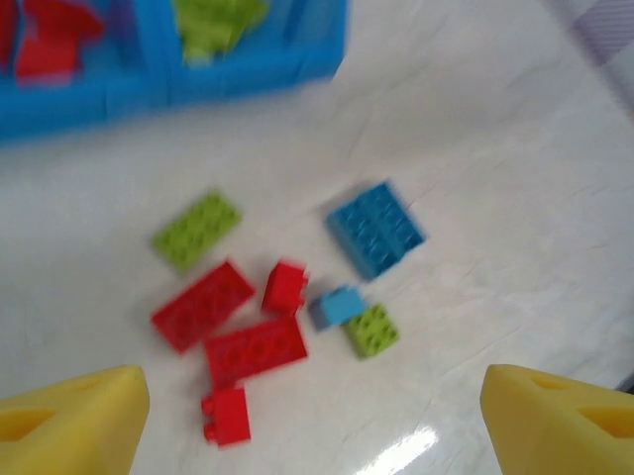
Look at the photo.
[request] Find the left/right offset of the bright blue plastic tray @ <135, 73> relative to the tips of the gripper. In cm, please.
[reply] left: 11.9 cm
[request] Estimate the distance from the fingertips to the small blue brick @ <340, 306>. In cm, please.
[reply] around 18.1 cm
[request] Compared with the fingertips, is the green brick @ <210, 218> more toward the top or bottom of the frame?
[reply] top
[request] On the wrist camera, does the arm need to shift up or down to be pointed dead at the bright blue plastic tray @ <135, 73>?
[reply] up
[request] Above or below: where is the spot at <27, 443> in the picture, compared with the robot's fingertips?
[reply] below
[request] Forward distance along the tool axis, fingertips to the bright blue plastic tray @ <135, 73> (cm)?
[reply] around 21.5 cm
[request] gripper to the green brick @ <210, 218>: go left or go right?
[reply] left
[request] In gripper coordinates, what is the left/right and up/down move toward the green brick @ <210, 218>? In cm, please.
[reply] left: 7.5 cm; down: 4.1 cm
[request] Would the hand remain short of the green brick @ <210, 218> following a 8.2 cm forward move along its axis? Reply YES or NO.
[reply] YES
